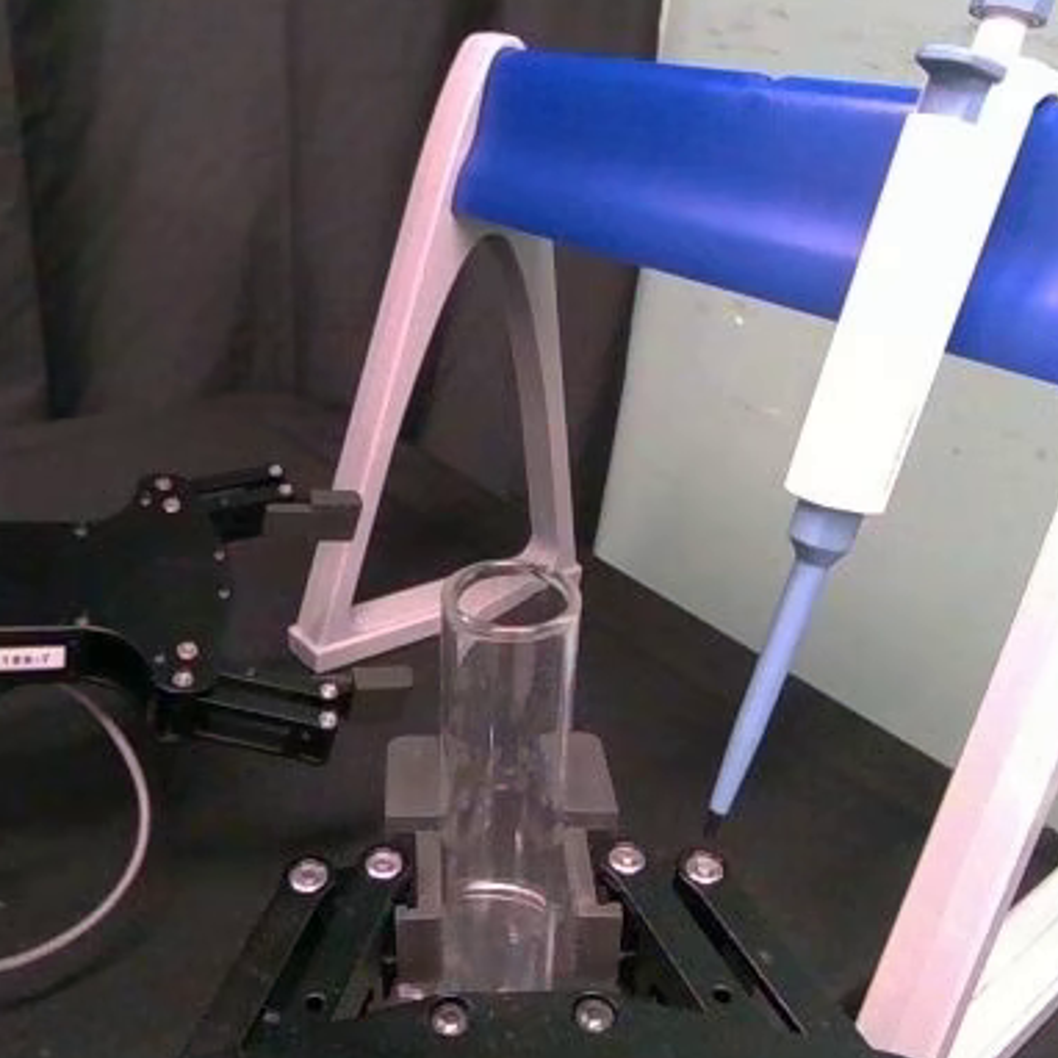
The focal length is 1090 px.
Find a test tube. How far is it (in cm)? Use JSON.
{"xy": [527, 602], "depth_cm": 14.1}
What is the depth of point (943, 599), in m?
0.775
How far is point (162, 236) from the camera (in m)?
0.753
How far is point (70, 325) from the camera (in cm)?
74.6
